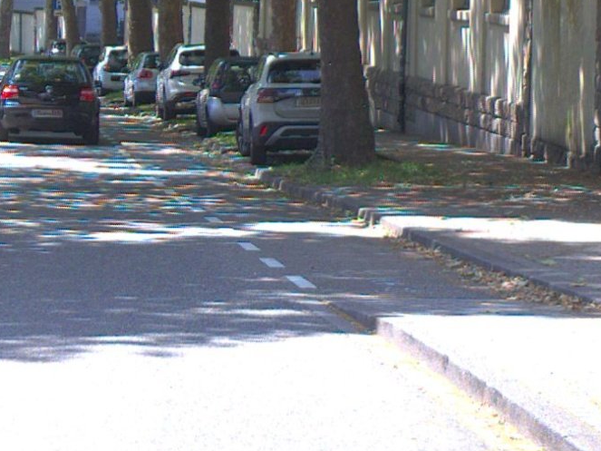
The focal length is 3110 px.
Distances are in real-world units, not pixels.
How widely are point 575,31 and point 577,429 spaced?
3012 cm

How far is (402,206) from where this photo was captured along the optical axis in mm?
30506

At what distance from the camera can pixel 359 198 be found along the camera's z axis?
3222cm

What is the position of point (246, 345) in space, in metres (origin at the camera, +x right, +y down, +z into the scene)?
(-0.30, 0.64, 16.88)

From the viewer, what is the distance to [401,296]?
67.0ft

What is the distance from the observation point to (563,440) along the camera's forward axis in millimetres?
12292

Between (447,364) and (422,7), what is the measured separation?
42.6 metres

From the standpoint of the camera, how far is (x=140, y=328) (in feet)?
58.0

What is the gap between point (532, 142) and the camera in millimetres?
45374

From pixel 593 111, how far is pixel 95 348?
24729mm

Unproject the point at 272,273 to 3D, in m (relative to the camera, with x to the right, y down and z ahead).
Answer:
(-0.20, 0.34, 22.10)

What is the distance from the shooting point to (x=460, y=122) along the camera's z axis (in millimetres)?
52393

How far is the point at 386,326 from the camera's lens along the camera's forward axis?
17860mm

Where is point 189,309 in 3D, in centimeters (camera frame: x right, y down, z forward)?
(-68, 51, 1902)

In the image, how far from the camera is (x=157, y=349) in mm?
16466
